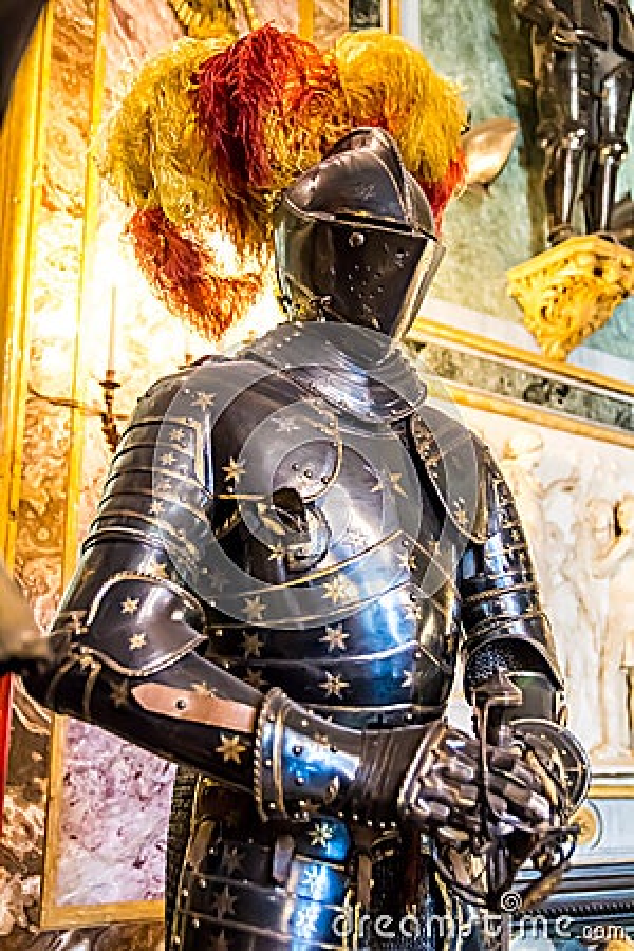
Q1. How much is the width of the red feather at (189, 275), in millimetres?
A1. 120 mm

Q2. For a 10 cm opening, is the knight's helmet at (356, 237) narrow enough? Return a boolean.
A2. false

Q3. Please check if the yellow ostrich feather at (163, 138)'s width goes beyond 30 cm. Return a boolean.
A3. false

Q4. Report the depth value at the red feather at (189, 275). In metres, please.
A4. 3.288 m

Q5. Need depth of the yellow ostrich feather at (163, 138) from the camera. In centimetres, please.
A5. 308.5 cm

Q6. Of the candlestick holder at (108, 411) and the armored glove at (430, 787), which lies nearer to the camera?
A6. the armored glove

